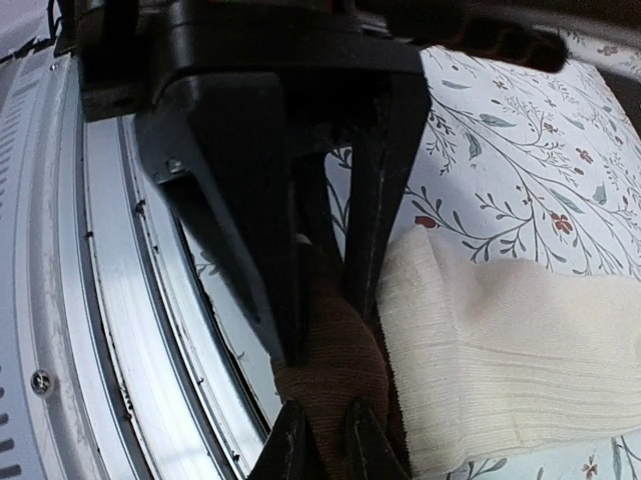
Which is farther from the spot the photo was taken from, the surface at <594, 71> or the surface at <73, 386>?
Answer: surface at <594, 71>
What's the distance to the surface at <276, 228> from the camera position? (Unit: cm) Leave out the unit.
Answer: 7.0
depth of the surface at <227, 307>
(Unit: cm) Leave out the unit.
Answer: 12.4
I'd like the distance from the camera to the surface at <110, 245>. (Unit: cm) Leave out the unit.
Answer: 13.4
